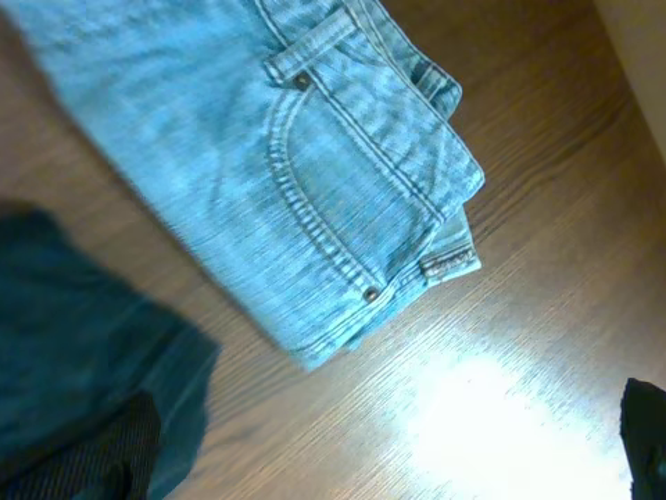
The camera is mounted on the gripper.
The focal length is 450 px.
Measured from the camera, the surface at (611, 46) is 33.2 cm away.
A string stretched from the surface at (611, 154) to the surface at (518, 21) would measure 12.6 cm.
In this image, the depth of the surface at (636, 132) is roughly 34.1 cm.
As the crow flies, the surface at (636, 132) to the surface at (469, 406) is 25.5 cm.
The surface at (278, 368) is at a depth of 26.7 cm.
